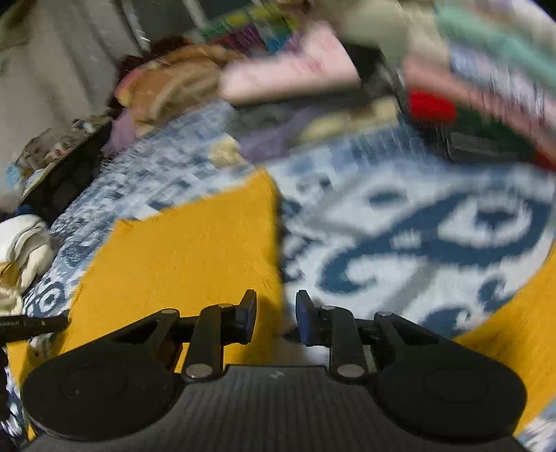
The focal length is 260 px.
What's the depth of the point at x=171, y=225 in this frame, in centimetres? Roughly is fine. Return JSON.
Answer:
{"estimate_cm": 30}
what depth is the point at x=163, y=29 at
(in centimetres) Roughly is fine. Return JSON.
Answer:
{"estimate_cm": 117}
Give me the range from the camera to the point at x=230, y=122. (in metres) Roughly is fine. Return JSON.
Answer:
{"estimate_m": 0.31}
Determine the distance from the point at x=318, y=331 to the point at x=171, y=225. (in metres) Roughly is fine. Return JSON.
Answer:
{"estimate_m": 0.26}
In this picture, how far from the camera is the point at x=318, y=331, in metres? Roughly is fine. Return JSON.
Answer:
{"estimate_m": 0.09}
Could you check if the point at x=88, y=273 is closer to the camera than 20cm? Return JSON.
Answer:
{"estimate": false}
